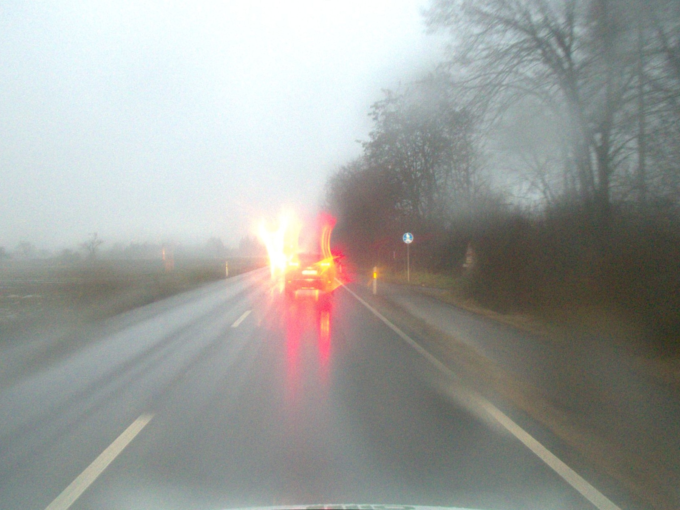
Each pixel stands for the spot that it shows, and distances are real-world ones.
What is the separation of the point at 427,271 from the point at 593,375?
34728 mm

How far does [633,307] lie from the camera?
45.2 ft

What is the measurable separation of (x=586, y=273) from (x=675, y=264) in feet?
12.4

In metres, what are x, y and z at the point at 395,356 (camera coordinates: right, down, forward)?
(3.29, 5.82, 41.20)

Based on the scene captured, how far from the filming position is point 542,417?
23.1 feet

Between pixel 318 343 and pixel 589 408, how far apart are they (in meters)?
16.0

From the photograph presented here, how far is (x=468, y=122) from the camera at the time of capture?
26053 mm

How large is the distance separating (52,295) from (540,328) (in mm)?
33830

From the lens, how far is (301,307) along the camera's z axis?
23.2m

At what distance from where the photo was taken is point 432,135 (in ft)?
146

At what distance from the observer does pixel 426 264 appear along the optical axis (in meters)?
41.4

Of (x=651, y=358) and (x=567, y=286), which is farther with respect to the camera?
(x=567, y=286)

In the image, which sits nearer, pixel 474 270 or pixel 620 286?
pixel 620 286

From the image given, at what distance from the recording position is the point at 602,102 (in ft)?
86.8

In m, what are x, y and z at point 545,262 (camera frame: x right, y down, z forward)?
(5.97, 0.21, 20.10)

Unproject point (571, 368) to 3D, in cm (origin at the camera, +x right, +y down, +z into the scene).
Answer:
(358, 167, 1072)

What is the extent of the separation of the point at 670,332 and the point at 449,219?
35406 millimetres

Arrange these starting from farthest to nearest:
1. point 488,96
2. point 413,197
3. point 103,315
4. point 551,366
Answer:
1. point 413,197
2. point 488,96
3. point 103,315
4. point 551,366

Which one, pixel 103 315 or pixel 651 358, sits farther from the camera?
pixel 103 315

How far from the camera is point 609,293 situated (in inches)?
573

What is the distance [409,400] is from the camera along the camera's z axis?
7322 mm

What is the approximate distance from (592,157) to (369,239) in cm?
1707

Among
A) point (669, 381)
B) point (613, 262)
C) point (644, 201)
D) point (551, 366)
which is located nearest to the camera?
point (669, 381)
